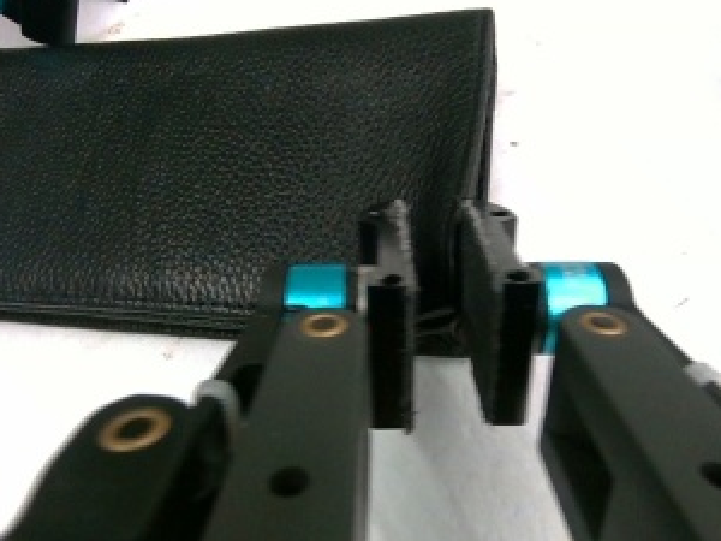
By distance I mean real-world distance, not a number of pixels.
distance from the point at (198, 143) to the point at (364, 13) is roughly 8.3 cm
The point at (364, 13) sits 18.1 cm from the camera.
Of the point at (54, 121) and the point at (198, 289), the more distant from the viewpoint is the point at (54, 121).
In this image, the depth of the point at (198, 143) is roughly 13.8 cm.
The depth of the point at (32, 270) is 12.9 cm.
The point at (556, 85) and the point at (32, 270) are 14.7 cm apart.
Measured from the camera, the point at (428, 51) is 13.1 cm away.
